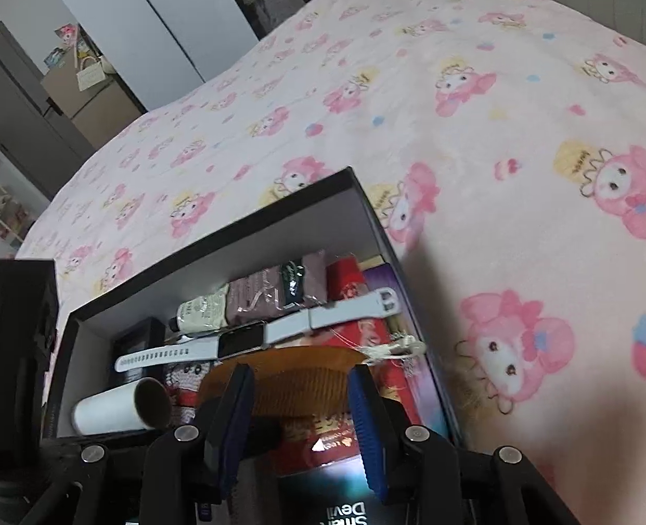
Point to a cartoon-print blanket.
(513, 142)
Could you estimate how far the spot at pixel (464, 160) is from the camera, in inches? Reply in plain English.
The distance between the lens and the spot at pixel (464, 160) is 10.0in.
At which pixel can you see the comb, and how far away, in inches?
(289, 376), 6.8in
